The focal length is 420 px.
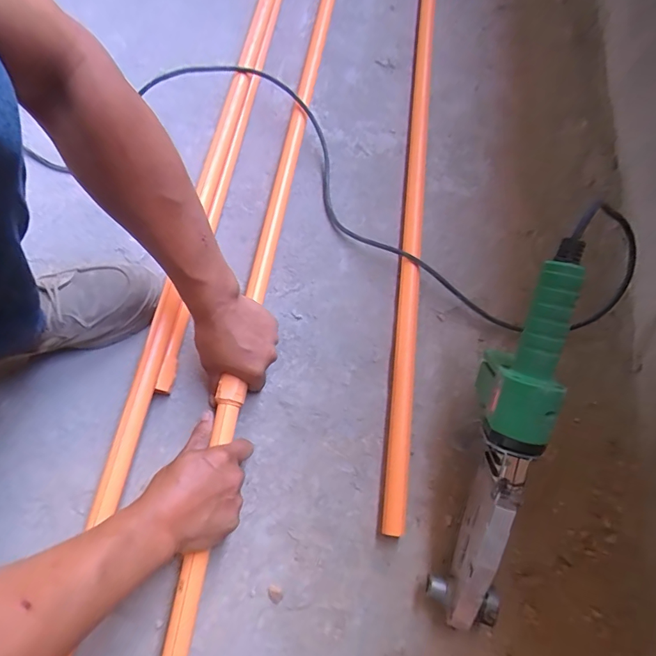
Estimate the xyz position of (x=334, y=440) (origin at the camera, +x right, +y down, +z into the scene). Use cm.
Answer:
(0.7, 13.6, 51.1)

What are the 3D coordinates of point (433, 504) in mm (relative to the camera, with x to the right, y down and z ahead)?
(121, 202, 482)

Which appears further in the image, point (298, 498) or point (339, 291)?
point (339, 291)

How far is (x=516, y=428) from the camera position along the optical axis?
14.18 inches

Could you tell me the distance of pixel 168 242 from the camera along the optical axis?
0.40m

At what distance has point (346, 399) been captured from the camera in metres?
0.52

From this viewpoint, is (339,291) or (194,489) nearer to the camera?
(194,489)

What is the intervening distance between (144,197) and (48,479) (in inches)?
14.65

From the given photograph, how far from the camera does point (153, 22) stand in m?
0.75

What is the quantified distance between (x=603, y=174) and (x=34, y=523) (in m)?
0.87

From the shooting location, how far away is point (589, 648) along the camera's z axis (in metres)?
0.42

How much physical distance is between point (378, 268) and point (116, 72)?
36.6 centimetres

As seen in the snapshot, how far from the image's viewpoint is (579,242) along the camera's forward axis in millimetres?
342

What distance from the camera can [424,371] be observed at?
0.53 meters

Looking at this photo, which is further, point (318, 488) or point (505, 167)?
point (505, 167)

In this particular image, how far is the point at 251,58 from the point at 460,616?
80.4 centimetres

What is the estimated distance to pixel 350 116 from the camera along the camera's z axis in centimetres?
68.5

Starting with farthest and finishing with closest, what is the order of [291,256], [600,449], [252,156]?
1. [252,156]
2. [291,256]
3. [600,449]

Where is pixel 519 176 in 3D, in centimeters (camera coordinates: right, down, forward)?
(29.0, -23.0, 63.5)

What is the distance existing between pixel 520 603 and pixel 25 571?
45.5cm

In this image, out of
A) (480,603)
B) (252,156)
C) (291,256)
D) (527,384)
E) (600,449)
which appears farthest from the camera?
(252,156)

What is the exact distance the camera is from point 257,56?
680 millimetres

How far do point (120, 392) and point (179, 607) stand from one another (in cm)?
26.0
